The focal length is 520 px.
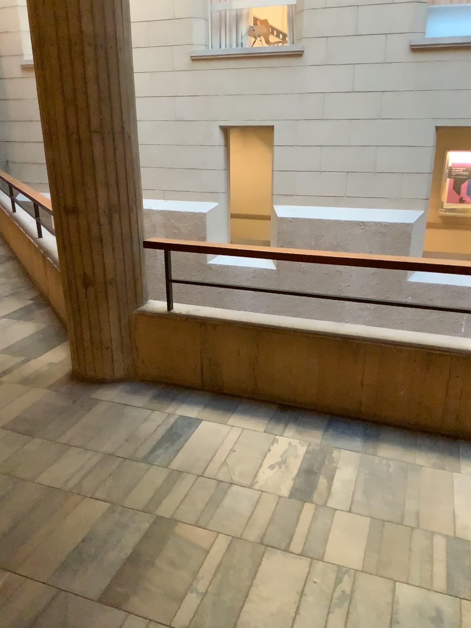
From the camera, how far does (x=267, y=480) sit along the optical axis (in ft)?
8.03

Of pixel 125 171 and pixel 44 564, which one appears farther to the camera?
pixel 125 171

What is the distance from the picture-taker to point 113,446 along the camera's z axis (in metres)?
2.71

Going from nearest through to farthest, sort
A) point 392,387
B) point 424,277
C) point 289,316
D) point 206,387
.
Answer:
1. point 424,277
2. point 392,387
3. point 289,316
4. point 206,387

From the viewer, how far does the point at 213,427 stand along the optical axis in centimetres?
289

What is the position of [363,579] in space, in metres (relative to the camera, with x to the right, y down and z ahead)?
(0.47, 1.00, 1.92)

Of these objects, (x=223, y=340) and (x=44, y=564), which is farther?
(x=223, y=340)

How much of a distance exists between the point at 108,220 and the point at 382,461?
78.7 inches

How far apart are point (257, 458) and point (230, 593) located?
0.81m

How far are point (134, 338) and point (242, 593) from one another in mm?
1846

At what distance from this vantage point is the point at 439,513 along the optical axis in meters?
2.24

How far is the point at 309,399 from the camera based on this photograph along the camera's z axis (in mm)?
3045

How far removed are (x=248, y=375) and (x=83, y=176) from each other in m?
1.49

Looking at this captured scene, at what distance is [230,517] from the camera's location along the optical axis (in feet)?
7.28

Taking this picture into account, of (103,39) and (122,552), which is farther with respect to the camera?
(103,39)

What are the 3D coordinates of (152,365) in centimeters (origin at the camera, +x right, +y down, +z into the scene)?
(-53, 38, 336)

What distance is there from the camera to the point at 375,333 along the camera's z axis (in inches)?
110

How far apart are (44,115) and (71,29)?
47 cm

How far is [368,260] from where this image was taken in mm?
2777

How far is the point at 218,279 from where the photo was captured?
3.17 metres

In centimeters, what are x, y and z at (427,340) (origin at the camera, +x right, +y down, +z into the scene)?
(100, 18, 271)

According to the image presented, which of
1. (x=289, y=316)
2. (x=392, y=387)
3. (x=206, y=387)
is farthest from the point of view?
(x=206, y=387)

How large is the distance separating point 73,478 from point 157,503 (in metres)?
0.45
